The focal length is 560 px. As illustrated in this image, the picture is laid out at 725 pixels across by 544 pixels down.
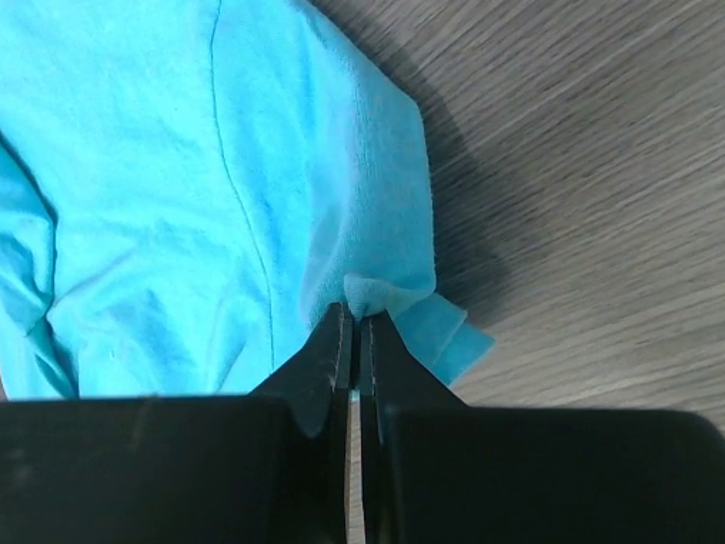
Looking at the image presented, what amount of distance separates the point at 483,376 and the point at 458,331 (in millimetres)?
24

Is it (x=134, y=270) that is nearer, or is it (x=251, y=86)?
(x=251, y=86)

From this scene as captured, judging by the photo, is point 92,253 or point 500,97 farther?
point 92,253

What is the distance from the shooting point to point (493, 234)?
187mm

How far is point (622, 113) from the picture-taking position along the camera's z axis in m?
0.155

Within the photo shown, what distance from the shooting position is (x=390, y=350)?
0.108 meters

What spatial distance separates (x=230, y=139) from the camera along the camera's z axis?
214 millimetres

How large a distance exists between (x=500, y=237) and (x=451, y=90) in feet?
0.166

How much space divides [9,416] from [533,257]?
0.167 meters

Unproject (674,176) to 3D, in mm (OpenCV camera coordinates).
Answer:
(87, -27, 154)

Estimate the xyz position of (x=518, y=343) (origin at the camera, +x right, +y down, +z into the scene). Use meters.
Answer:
(0.055, 0.025, 0.195)

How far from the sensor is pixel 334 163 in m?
0.185

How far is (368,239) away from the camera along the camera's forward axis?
6.44 inches

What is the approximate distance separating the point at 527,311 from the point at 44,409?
17.2 cm

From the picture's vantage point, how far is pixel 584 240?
17.2cm

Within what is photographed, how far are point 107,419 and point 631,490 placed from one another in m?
0.032

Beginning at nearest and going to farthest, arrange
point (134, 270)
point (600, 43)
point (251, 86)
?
point (600, 43) < point (251, 86) < point (134, 270)

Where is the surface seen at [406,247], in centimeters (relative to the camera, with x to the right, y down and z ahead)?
(1.3, -0.7, 17.1)

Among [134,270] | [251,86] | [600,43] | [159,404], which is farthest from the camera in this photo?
[134,270]

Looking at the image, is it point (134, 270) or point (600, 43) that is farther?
point (134, 270)

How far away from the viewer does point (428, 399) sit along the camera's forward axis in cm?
8.6

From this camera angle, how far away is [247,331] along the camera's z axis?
25.4 cm

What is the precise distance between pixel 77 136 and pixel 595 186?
0.748ft
